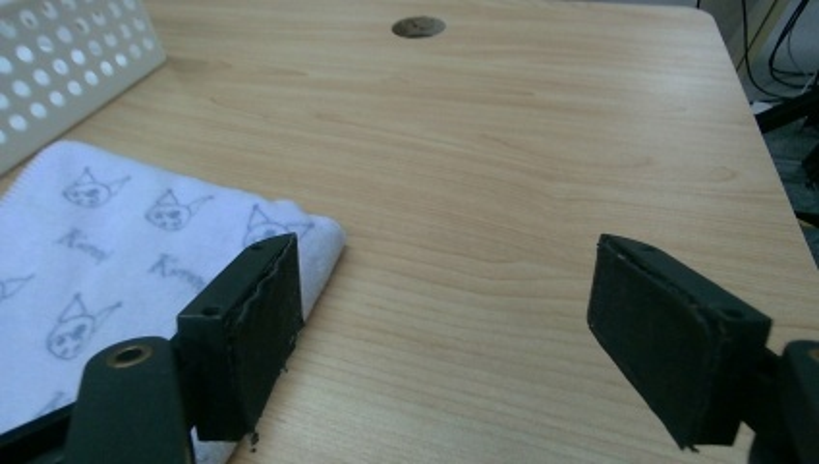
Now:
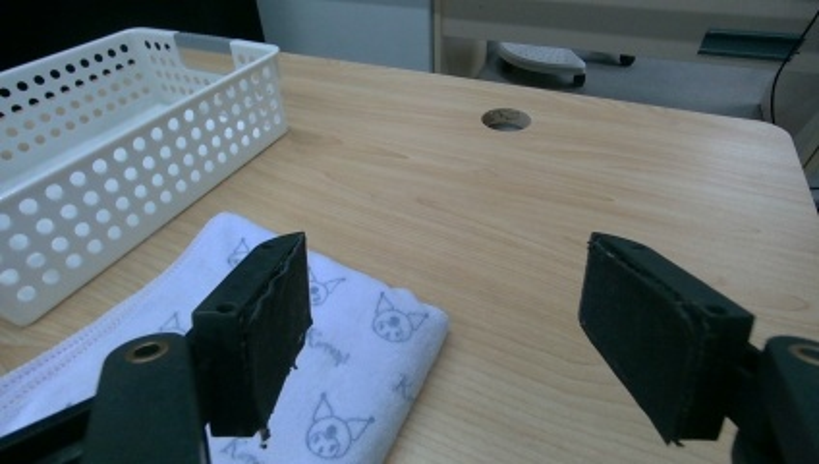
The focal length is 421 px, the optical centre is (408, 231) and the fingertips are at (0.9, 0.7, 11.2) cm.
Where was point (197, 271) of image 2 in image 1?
[25, 211]
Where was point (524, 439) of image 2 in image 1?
[434, 351]
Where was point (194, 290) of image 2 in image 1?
[19, 233]
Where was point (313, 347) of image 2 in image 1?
[167, 275]
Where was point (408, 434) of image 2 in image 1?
[296, 364]
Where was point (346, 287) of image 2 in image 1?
[213, 205]
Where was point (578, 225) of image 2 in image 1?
[496, 122]
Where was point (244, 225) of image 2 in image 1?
[90, 153]
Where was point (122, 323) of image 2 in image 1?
out of view
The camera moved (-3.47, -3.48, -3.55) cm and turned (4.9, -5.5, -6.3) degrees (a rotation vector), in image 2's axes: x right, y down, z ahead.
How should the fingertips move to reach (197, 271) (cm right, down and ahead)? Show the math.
In image 1: (25, 211)
Lens distortion: small
Without the rotation = (25, 211) rotated by (-4.9, 5.5, 6.3) degrees = (97, 211)
Parallax in x = 97 − 197 = -100 px
Pixels from centre = 97 − 408 = -311 px
Depth = (focal length × move right − pixels from centre × move ahead) / parallax = (421 × (-3.47) − (-311) × (-3.55)) / (-100) = (-1460.87 − 1104.05) / (-100) = -2564.92 / (-100) = 25.6 cm
Right of the camera = (x − centre x) × depth / focal length = (197 − 408) × 25.6 / 421 = -12.8 cm
Down from the camera = (y − centre y) × depth / focal length = (271 − 231) × 25.6 / 421 = 2.4 cm
From the fingertips = (right, down, depth) − fingertips = (-12.8, 2.4, 25.6) − (0.9, 0.7, 11.2) = (-13.7, 1.7, 14.4) cm
Between the fingers? no
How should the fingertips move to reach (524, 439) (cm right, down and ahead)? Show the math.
In image 1: (434, 351)
Lens distortion: small
Without the rotation = (434, 351) rotated by (-4.9, 5.5, 6.3) degrees = (460, 397)
Parallax in x = 460 − 524 = -64 px
Pixels from centre = 460 − 408 = 52 px
Depth = (focal length × move right − pixels from centre × move ahead) / parallax = (421 × (-3.47) − 52 × (-3.55)) / (-64) = (-1460.87 − (-184.6)) / (-64) = -1276.27 / (-64) = 19.9 cm
Right of the camera = (x − centre x) × depth / focal length = (524 − 408) × 19.9 / 421 = 5.5 cm
Down from the camera = (y − centre y) × depth / focal length = (439 − 231) × 19.9 / 421 = 9.8 cm
From the fingertips = (right, down, depth) − fingertips = (5.5, 9.8, 19.9) − (0.9, 0.7, 11.2) = (4.6, 9.1, 8.7) cm
Between the fingers? no
